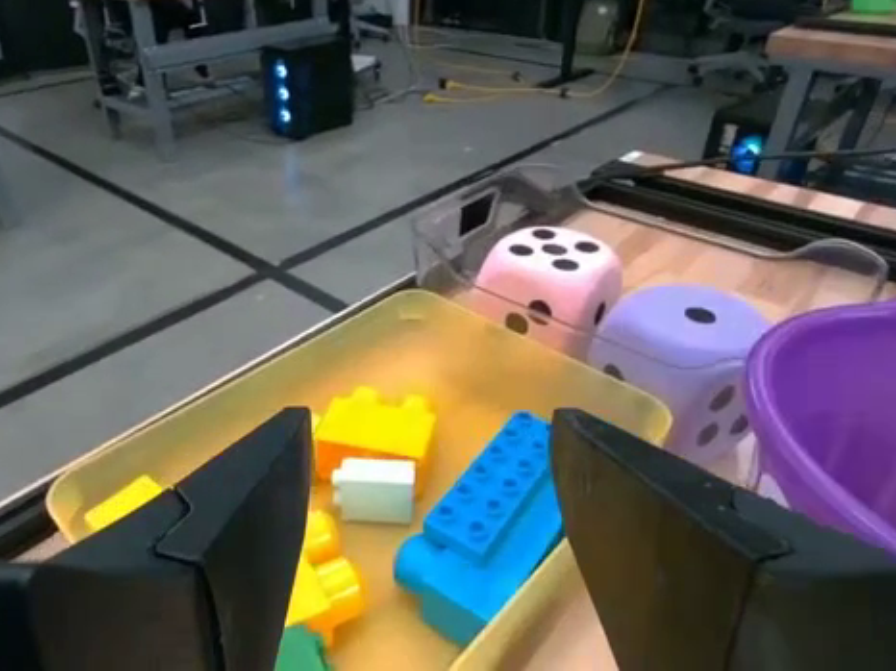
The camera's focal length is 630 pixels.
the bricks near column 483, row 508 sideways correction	0.037 meters to the right
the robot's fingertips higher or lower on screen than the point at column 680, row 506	higher
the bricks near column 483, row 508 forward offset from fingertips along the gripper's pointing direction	0.147 meters
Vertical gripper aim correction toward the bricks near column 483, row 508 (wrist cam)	down
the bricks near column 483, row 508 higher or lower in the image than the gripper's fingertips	lower
